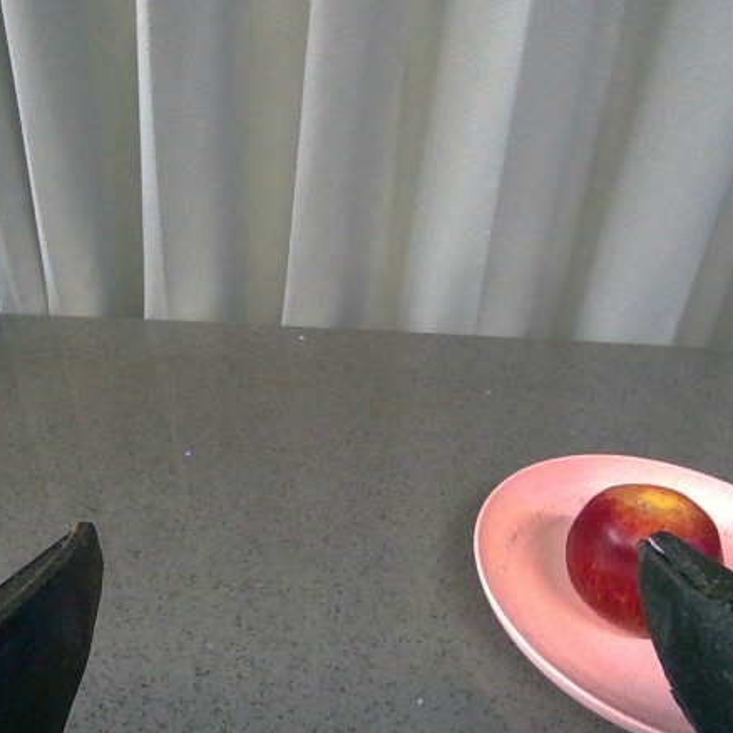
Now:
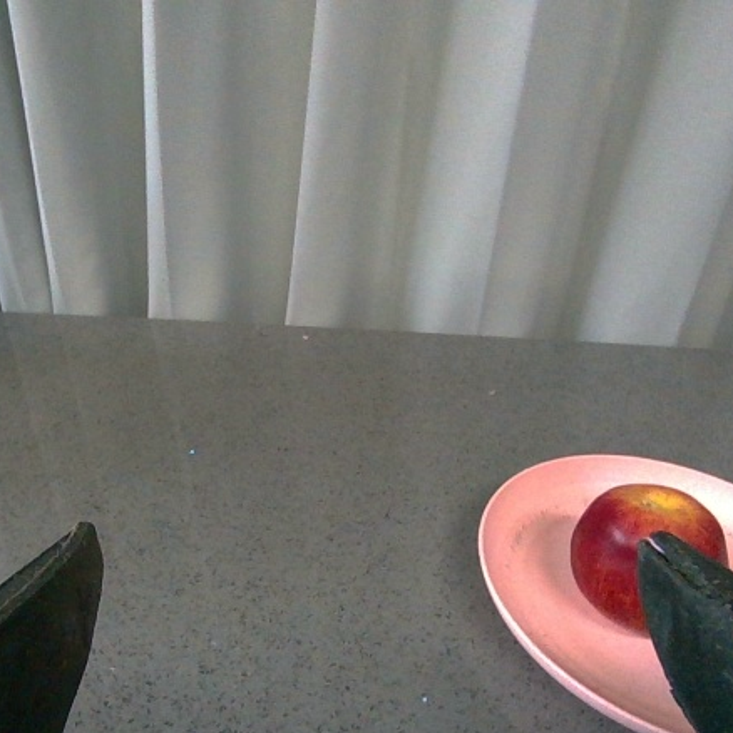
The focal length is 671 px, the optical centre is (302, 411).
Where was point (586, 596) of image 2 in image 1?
[582, 597]
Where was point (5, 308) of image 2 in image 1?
[1, 310]
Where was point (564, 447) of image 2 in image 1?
[561, 447]
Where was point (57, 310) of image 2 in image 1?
[53, 311]
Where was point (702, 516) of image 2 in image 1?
[696, 515]
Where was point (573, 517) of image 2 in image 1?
[568, 518]
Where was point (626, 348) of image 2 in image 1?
[623, 347]
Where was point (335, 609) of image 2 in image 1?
[330, 611]
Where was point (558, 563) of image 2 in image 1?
[553, 563]
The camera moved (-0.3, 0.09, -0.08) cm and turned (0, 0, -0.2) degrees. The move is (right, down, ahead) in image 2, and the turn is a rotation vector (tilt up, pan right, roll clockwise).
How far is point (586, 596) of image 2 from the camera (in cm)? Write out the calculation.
In image 1: (582, 597)
Lens distortion: small
With the camera's turn undone = (582, 597) rotated by (0, 0, 0.2) degrees = (581, 598)
Shift in x = 581 - 586 = -5 px, too small to triangulate
Depth by eye ≈ 38.1 cm
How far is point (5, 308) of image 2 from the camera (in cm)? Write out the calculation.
In image 1: (1, 310)
Lens distortion: small
With the camera's turn undone = (1, 310) rotated by (0, 0, 0.2) degrees = (1, 309)
Shift in x = 1 - 5 = -4 px, too small to triangulate
Depth by eye ≈ 77.0 cm
